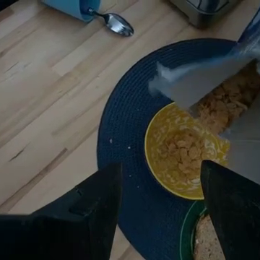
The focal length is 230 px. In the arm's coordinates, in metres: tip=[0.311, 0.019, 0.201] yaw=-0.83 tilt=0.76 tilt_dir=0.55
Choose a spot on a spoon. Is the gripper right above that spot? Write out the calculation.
Spoon: pixel (117, 24)
Where the gripper would land: (125, 208)
Offset right in the image ≈ -0.022 m
Offset up in the image ≈ 0.287 m
Image right, in the arm's axes = (cos(yaw), sin(yaw)) = (cos(-0.83), sin(-0.83)) = (0.675, -0.738)
Image up, in the arm's axes = (-sin(yaw), cos(yaw)) = (0.738, 0.675)
Move = offset right * image right + offset up * image up = -0.022 * (0.675, -0.738) + 0.287 * (0.738, 0.675) = (0.197, 0.210) m
Target = tip + move = (0.311, 0.019) + (0.197, 0.210) = (0.508, 0.229) m
Distance to move = sqrt(0.197^2 + 0.210^2) = 0.288 m
Lined up (within 0.02 m)? 0.288 >= 0.02, so no
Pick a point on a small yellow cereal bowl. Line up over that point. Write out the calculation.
Small yellow cereal bowl: pixel (182, 155)
Where the gripper would land: (125, 208)
Offset right in the image ≈ 0.073 m
Offset up in the image ≈ 0.067 m
Image right, in the arm's axes = (cos(yaw), sin(yaw)) = (cos(-0.83), sin(-0.83)) = (0.675, -0.738)
Image up, in the arm's axes = (-sin(yaw), cos(yaw)) = (0.738, 0.675)
Move = offset right * image right + offset up * image up = 0.073 * (0.675, -0.738) + 0.067 * (0.738, 0.675) = (0.099, -0.009) m
Target = tip + move = (0.311, 0.019) + (0.099, -0.009) = (0.410, 0.010) m
Distance to move = sqrt(0.099^2 + (-0.009)^2) = 0.099 m
Already lined up (within 0.02 m)? 0.099 >= 0.02, so no
